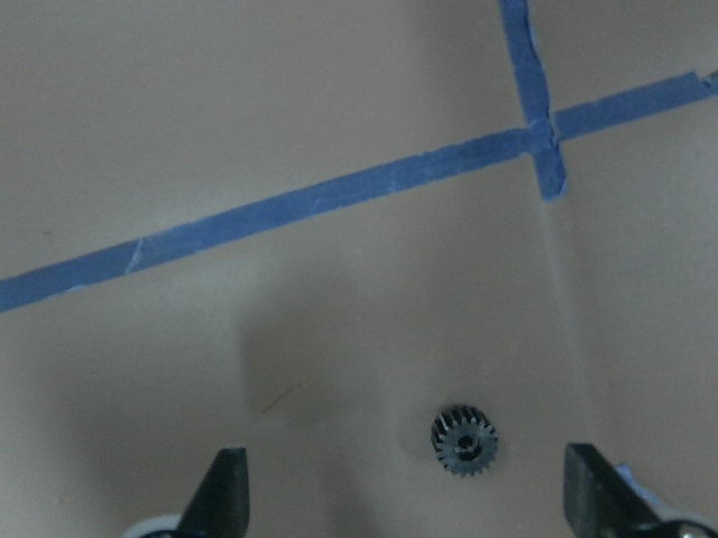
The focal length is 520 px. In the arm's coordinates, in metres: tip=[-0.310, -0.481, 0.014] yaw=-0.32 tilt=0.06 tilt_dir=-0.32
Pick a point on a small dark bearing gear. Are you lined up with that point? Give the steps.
Small dark bearing gear: at (465, 439)
Going straight down, the gripper lands at: (393, 424)
Offset right in the image ≈ 0.025 m
Offset up in the image ≈ -0.005 m
Image right, in the arm's axes = (cos(yaw), sin(yaw)) = (cos(-0.32), sin(-0.32)) = (0.949, -0.315)
Image up, in the arm's axes = (-sin(yaw), cos(yaw)) = (0.315, 0.949)
Move = offset right × image right + offset up × image up = 0.025 × (0.949, -0.315) + (-0.005) × (0.315, 0.949) = (0.022, -0.013) m
Target = tip + move = (-0.310, -0.481) + (0.022, -0.013) = (-0.288, -0.494) m
Distance to move = √(0.022² + (-0.013)²) = 0.026 m
Lined up (within 0.02 m)? 0.026 ≥ 0.02, so no
